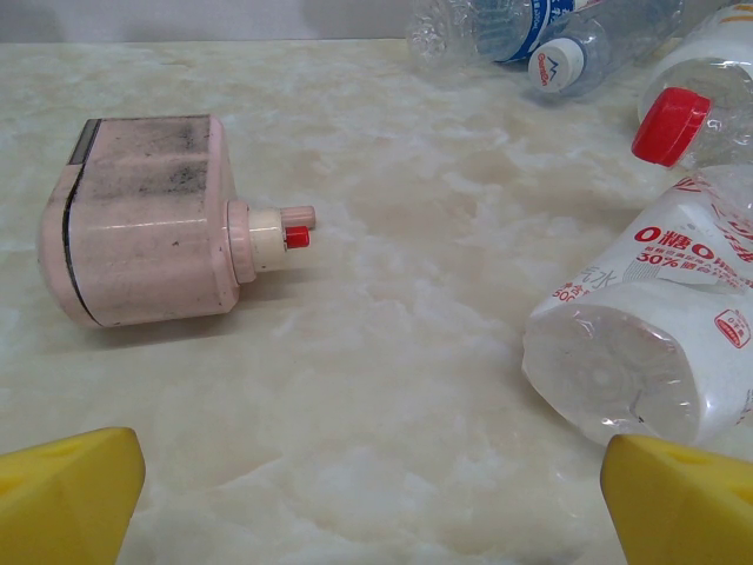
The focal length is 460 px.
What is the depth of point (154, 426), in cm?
16.4
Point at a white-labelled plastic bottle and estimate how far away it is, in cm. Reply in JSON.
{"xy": [659, 353], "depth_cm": 12.8}
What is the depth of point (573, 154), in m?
0.293
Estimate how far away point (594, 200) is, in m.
0.262
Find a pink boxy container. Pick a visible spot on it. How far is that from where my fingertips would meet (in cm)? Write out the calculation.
Where the fingertips would meet: at (372, 455), depth ≈ 9.4 cm
Pink boxy container: at (141, 236), depth ≈ 15.6 cm
Forward = object depth - fingertip depth = 15.6 - 9.4 = 6.2 cm
Right of the fingertips ≈ -7.8 cm
Down from the fingertips ≈ -5.1 cm
Straight-line distance = √(forward² + right² + down²) = √(6.2² + (-7.8)² + (-5.1)²) = 11.2 cm
